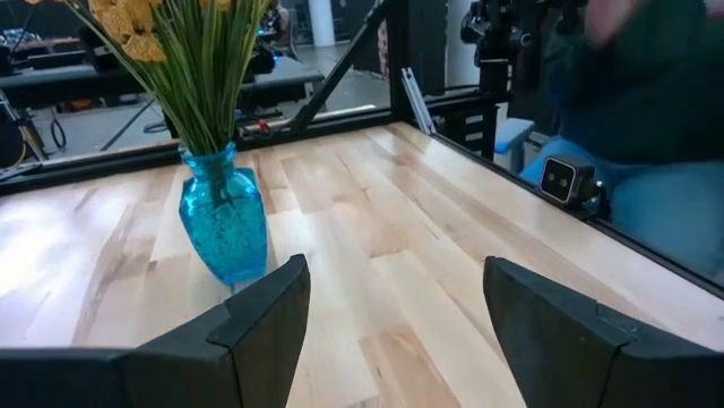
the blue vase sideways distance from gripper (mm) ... left 135
